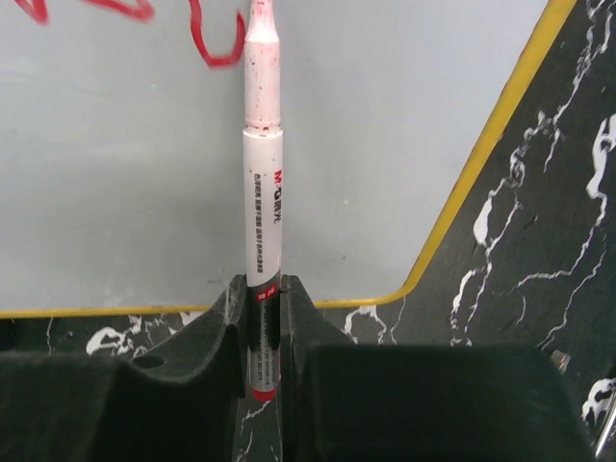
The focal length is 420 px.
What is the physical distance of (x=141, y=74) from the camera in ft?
0.333

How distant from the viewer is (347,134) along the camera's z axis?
0.401ft

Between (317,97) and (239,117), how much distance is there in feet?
0.073

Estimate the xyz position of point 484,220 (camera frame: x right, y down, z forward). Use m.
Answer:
(0.102, -0.006, 0.247)

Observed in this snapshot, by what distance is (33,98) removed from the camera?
10.4cm

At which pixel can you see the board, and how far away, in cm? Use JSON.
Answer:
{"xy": [71, 173], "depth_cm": 12.7}

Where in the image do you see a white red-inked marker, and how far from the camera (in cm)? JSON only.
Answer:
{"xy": [264, 184], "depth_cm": 10.3}

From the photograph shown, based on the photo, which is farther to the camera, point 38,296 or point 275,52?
point 38,296

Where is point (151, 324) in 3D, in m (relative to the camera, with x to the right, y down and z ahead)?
(-0.088, 0.053, 0.230)

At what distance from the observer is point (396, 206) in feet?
0.499

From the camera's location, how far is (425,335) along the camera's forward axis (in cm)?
24.3

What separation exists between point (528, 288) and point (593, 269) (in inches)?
1.61

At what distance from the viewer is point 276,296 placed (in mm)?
124

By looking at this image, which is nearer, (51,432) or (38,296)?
(51,432)

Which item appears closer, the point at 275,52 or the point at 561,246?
the point at 275,52

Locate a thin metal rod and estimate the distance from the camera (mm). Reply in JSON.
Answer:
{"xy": [614, 405], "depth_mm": 244}

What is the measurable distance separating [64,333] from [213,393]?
208 millimetres

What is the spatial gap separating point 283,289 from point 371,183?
4.6 cm

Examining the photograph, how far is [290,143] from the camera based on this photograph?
12.3cm

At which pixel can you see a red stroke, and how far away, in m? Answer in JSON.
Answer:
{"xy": [218, 62], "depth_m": 0.101}

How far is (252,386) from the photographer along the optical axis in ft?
0.456
